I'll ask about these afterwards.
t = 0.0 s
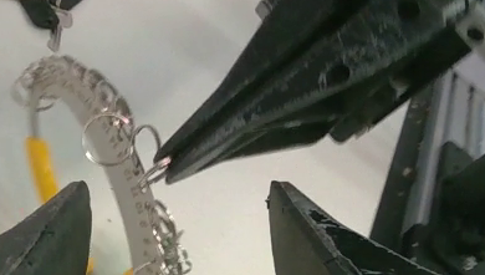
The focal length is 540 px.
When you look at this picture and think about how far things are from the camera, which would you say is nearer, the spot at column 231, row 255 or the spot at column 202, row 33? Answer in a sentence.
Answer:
The spot at column 231, row 255 is nearer the lens.
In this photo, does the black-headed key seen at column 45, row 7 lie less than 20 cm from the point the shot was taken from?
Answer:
No.
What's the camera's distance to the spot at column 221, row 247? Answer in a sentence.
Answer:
It's roughly 35.7 cm from the lens.
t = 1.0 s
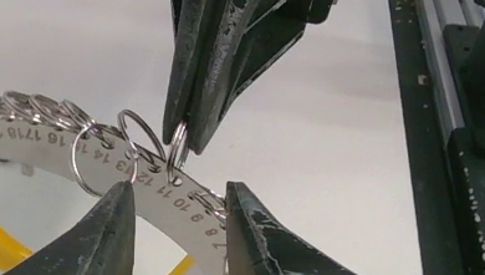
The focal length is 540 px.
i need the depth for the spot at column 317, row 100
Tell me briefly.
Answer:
Estimated at 48.8 cm.
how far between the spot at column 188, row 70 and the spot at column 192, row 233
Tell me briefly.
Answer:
approx 5.8 cm
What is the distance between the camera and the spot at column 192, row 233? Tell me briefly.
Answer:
Around 18.1 cm.
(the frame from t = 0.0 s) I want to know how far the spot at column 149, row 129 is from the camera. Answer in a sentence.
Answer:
I'd say 38.5 cm.
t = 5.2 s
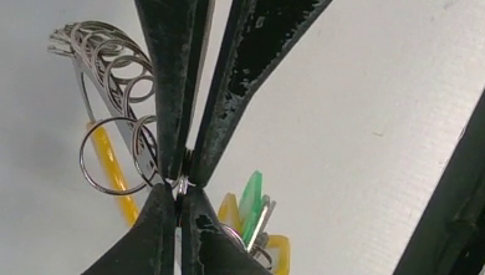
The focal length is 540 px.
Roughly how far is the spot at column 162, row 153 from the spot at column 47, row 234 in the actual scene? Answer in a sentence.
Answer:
That's roughly 22.5 cm.
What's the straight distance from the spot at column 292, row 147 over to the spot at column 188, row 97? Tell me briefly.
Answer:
About 19.4 cm, straight-line.
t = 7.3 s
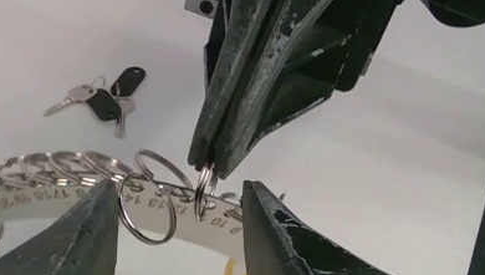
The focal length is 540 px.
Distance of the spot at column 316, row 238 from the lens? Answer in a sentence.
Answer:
I'd say 10.4 cm.
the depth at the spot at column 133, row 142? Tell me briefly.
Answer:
Estimated at 44.5 cm.
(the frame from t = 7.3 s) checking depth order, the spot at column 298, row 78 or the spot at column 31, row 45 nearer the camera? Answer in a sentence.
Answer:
The spot at column 298, row 78 is nearer.
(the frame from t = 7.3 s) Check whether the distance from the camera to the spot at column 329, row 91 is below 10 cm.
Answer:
No.
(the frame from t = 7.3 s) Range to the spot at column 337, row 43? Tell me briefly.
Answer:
19.4 cm from the camera.
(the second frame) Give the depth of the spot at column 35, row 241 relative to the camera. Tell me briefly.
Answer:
34.7 cm.
